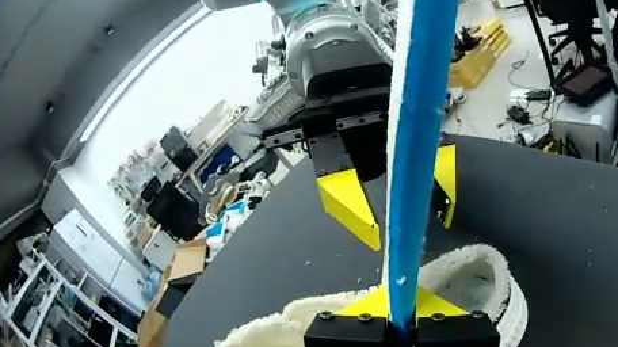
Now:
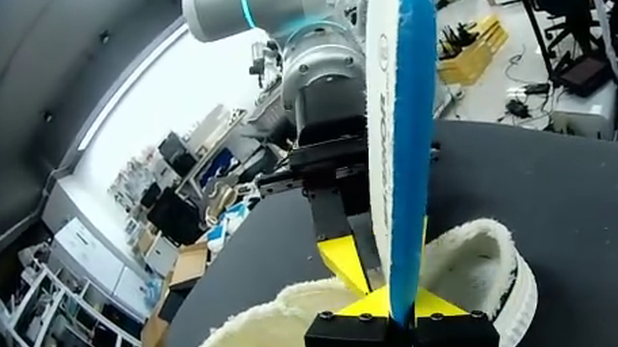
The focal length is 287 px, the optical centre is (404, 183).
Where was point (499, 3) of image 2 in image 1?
[503, 7]
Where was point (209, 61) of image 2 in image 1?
[212, 58]
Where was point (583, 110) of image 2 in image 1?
[583, 120]
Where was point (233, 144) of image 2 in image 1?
[234, 141]
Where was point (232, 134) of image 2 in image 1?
[233, 131]
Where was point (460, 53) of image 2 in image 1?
[463, 57]
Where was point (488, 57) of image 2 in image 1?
[491, 61]
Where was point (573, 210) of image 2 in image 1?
[558, 233]
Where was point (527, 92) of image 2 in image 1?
[529, 99]
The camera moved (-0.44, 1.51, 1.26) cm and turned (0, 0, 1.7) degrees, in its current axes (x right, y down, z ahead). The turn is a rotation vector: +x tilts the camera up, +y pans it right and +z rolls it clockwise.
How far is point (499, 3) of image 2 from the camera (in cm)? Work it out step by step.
Match in image 1: (503, 7)
Lens distortion: too large to triangulate
Depth: about 335.4 cm
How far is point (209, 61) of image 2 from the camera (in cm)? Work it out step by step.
Match in image 1: (212, 58)
Lens distortion: too large to triangulate
Depth: about 338.2 cm
